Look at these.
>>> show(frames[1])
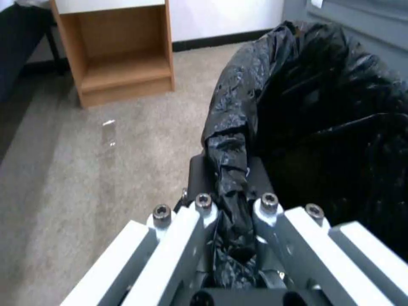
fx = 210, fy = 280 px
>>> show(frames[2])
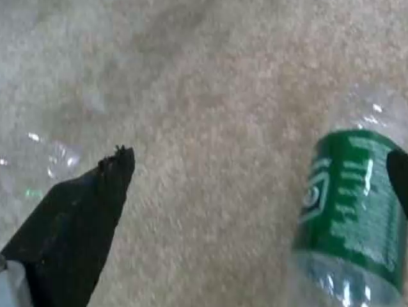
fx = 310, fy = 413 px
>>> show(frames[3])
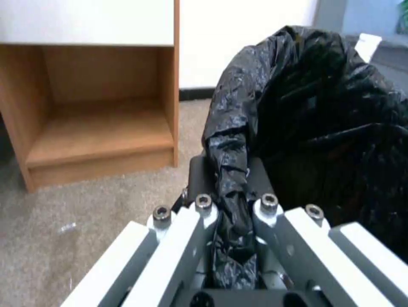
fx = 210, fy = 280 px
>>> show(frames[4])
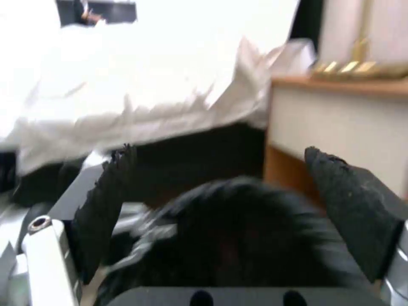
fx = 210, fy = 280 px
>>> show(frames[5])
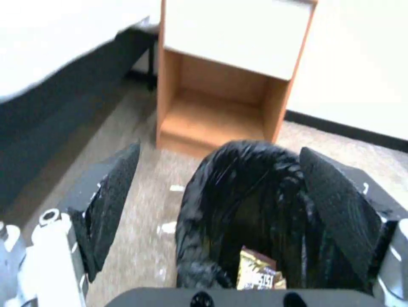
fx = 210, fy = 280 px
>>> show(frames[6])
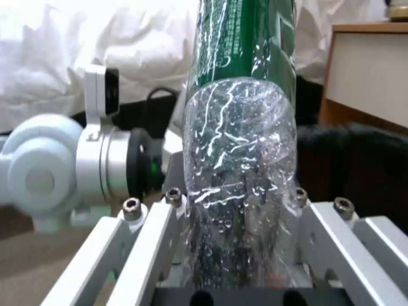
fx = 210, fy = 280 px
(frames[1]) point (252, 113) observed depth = 11.3 cm.
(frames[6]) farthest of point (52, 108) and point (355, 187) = Point (52, 108).
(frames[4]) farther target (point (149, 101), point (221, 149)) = Point (221, 149).
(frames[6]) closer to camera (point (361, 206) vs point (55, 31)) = Point (361, 206).
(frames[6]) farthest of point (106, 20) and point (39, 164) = Point (106, 20).
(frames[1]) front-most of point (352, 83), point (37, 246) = Point (352, 83).
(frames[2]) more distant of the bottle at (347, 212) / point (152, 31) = Point (152, 31).
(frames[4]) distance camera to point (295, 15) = 82.7 cm.
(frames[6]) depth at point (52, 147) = 22.4 cm.
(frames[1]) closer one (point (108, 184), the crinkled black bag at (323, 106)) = The crinkled black bag at (323, 106).
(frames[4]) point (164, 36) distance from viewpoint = 52.5 cm.
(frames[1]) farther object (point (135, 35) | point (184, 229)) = Point (135, 35).
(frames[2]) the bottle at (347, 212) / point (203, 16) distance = 19.8 cm.
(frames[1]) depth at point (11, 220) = 52.6 cm.
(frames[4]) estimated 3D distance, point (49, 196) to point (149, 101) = 32.1 cm.
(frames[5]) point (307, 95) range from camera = 97.1 cm.
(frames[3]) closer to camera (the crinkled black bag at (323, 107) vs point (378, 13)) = The crinkled black bag at (323, 107).
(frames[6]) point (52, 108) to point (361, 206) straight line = 58.8 cm.
